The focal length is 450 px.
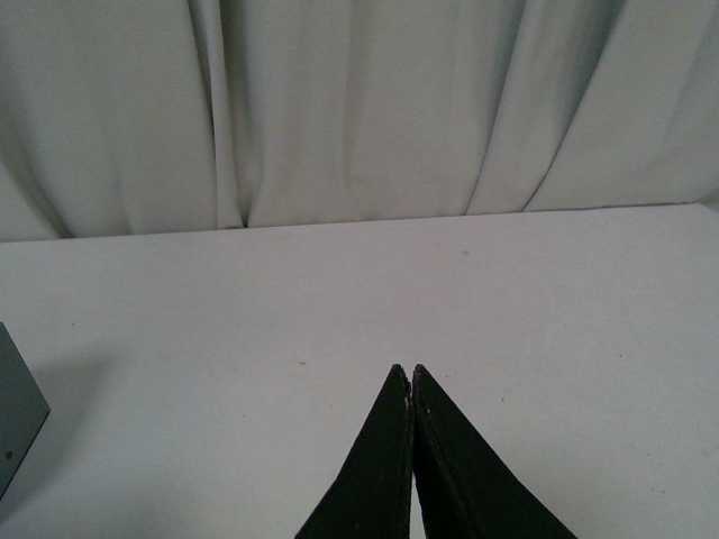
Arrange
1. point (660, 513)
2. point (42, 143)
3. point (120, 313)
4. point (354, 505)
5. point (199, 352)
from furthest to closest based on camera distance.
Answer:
point (42, 143) > point (120, 313) > point (199, 352) > point (660, 513) > point (354, 505)

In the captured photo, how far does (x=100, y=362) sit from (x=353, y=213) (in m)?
0.332

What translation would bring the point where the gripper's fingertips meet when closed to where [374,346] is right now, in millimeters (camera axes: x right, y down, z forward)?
(5, 39, 284)

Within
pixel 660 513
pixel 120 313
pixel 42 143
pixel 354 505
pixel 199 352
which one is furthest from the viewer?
pixel 42 143

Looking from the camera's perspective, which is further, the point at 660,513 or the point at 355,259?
the point at 355,259

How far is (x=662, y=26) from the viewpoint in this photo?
1.511ft

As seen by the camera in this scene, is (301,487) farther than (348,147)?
No

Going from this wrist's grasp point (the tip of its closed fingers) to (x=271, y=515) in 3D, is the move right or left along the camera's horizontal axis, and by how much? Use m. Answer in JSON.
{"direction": "left", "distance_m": 0.059}

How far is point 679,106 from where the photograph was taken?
52.9 centimetres

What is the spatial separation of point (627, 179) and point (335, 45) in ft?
1.405

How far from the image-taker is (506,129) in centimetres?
51.6

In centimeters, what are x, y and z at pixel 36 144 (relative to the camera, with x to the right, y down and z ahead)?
(-34.1, -13.8, 46.6)

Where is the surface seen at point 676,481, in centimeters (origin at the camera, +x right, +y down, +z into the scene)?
(20.0, 13.0, 28.0)

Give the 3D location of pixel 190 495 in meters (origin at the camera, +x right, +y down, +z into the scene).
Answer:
(-0.102, 0.133, 0.267)

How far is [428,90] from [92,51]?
0.330 meters

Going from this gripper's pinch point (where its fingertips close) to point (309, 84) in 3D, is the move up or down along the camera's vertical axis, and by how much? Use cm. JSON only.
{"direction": "up", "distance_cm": 21.6}

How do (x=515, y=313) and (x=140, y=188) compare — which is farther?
(x=140, y=188)

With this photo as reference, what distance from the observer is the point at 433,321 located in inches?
16.34

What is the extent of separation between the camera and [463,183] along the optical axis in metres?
0.570

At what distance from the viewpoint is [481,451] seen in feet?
0.233

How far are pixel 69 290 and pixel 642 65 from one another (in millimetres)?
653

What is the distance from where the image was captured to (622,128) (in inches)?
21.11

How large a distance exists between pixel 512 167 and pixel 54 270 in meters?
0.547

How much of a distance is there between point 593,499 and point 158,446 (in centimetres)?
27.8

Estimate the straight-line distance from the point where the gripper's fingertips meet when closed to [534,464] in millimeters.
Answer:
238

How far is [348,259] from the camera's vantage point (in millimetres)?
506

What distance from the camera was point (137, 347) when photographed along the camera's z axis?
0.380 m
